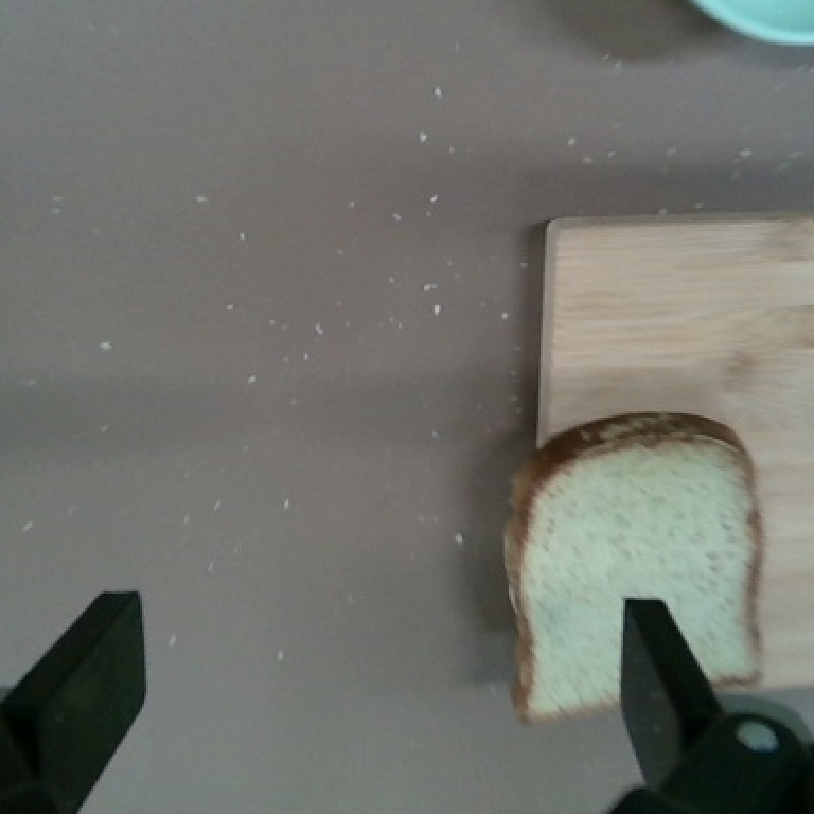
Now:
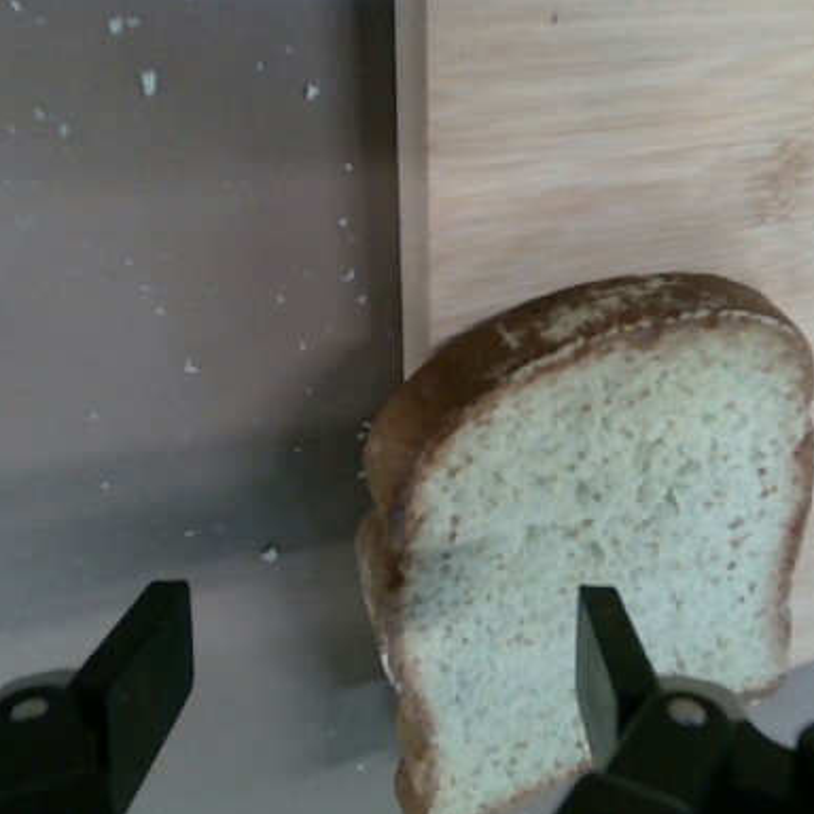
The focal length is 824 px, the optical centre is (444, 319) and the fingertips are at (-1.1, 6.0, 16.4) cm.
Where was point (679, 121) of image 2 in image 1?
[678, 340]
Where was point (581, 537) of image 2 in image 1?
[619, 545]
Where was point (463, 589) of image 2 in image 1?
[553, 560]
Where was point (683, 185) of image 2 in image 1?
[682, 370]
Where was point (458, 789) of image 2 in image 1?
[545, 690]
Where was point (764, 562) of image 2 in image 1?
[736, 586]
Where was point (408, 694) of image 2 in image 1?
[521, 617]
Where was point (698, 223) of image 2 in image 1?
[692, 389]
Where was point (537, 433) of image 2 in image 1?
[594, 483]
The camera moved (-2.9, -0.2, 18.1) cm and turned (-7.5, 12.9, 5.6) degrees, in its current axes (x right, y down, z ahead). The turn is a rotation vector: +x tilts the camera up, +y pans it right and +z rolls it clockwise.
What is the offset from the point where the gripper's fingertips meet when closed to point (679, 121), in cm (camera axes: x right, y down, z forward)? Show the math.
In image 1: (678, 340)
Lens distortion: small
Without the rotation = (678, 340) rotated by (7.5, -12.9, -5.6) degrees = (483, 219)
Parallax in x = 483 − 679 = -196 px
Pixels from centre = 483 − 444 = 39 px
Depth = (focal length × move right − pixels from centre × move ahead) / parallax = (824 × (-2.9) − 39 × 18.1) / (-196) = (-2389.6 − 705.9) / (-196) = -3095.5 / (-196) = 15.8 cm
Right of the camera = (x − centre x) × depth / focal length = (679 − 444) × 15.8 / 824 = 4.5 cm
Down from the camera = (y − centre y) × depth / focal length = (121 − 319) × 15.8 / 824 = -3.8 cm
Offset = (right, down, depth) − fingertips = (4.5, -3.8, 15.8) − (-1.1, 6.0, 16.4) = (5.6, -9.8, -0.6) cm
Would closing now pinch that exact spot? no
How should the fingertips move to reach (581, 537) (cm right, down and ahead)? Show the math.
In image 1: (619, 545)
Lens distortion: small
Without the rotation = (619, 545) rotated by (7.5, -12.9, -5.6) degrees = (444, 420)
Parallax in x = 444 − 581 = -137 px
Pixels from centre = 444 − 444 = 0 px
Depth = (focal length × move right − pixels from centre × move ahead) / parallax = (824 × (-2.9) − 0 × 18.1) / (-137) = (-2389.6 − 0) / (-137) = -2389.6 / (-137) = 17.4 cm
Right of the camera = (x − centre x) × depth / focal length = (581 − 444) × 17.4 / 824 = 2.9 cm
Down from the camera = (y − centre y) × depth / focal length = (537 − 319) × 17.4 / 824 = 4.6 cm
Offset = (right, down, depth) − fingertips = (2.9, 4.6, 17.4) − (-1.1, 6.0, 16.4) = (4.0, -1.4, 1.0) cm
Would closing now pinch that exact spot? maybe
